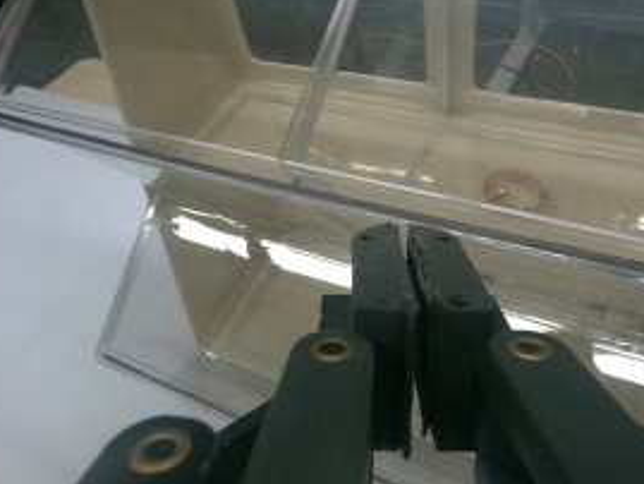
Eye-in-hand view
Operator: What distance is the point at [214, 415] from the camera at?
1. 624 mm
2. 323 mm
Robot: 2. 323 mm
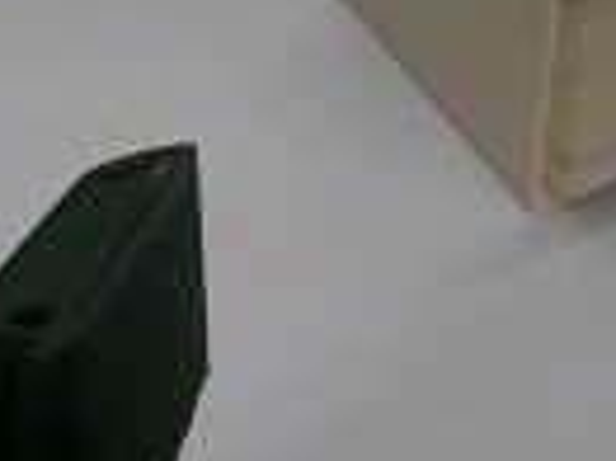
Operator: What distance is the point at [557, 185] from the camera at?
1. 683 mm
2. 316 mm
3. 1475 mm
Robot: 2. 316 mm
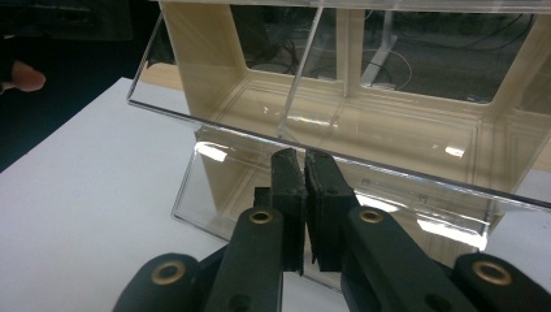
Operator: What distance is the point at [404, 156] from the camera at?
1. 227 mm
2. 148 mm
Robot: 1. 227 mm
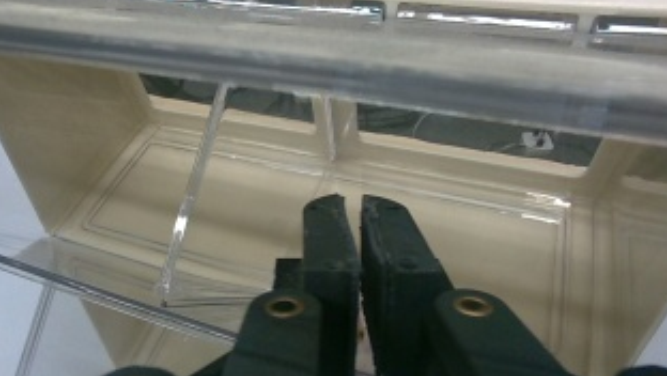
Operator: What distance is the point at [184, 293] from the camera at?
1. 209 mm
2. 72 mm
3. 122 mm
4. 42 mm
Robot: 1. 209 mm
